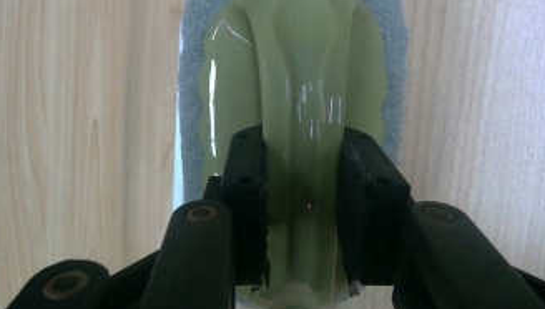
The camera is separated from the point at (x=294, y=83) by 94 mm.
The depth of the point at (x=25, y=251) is 281 mm.
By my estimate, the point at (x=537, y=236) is 161 mm from the camera.
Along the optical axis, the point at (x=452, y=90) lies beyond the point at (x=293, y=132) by 72 mm.
